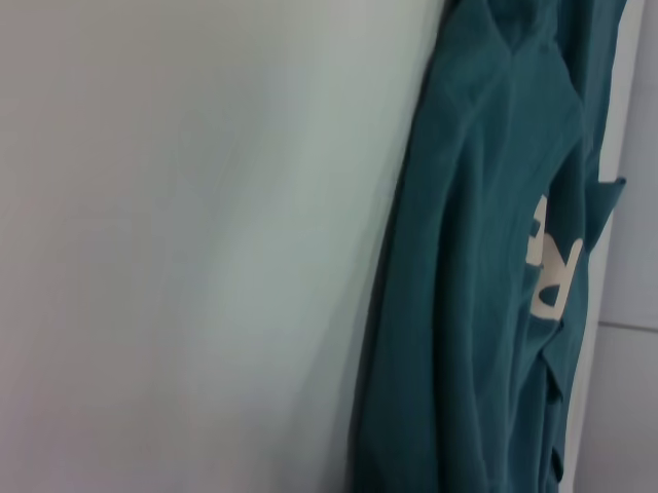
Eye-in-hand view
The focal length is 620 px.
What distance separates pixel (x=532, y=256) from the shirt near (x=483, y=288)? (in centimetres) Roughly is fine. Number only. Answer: 8
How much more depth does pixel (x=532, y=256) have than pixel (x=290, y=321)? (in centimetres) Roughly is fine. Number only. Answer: 18
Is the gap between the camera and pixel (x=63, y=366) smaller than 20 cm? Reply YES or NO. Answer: YES
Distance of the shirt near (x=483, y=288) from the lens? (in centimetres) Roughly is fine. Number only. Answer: 26
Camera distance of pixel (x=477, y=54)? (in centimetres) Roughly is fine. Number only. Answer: 21
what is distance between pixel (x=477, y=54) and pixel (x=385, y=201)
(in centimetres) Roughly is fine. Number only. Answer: 7
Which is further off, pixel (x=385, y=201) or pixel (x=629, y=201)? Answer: pixel (x=629, y=201)
